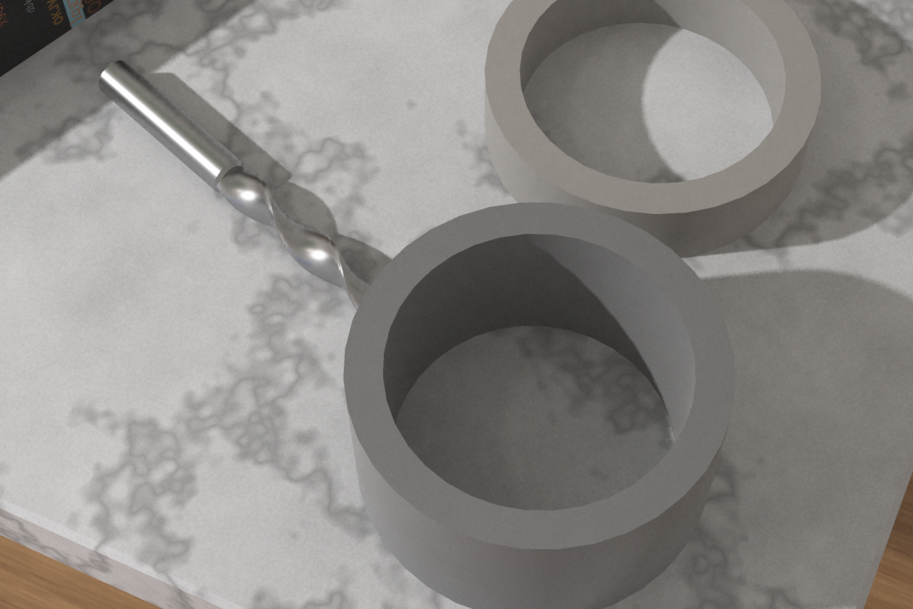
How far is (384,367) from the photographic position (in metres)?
0.419

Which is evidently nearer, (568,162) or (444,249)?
(444,249)

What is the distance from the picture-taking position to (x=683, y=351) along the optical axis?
0.429 meters

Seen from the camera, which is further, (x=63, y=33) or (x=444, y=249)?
(x=63, y=33)

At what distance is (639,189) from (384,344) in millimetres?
94

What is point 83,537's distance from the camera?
44.6 cm

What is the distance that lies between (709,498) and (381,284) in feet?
0.342

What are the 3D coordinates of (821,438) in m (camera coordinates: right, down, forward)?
(0.098, 0.036, 0.457)

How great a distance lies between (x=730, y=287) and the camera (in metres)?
0.481

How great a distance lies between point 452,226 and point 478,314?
1.46 inches

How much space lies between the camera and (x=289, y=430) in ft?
1.511

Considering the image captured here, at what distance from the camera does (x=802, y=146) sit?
1.560 ft

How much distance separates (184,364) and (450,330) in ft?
0.244

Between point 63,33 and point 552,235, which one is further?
point 63,33

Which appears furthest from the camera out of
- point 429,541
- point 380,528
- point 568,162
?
point 568,162

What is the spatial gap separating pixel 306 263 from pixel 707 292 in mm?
119

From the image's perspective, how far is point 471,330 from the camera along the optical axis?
47.0 centimetres

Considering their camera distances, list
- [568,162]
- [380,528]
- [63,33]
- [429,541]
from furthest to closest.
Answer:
1. [63,33]
2. [568,162]
3. [380,528]
4. [429,541]

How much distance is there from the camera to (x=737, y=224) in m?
0.481

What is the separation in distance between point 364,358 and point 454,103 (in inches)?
4.88

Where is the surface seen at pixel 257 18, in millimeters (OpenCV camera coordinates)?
(-62, -89, 531)

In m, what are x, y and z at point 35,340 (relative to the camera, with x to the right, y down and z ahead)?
(-0.117, 0.010, 0.475)

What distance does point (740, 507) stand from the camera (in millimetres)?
448
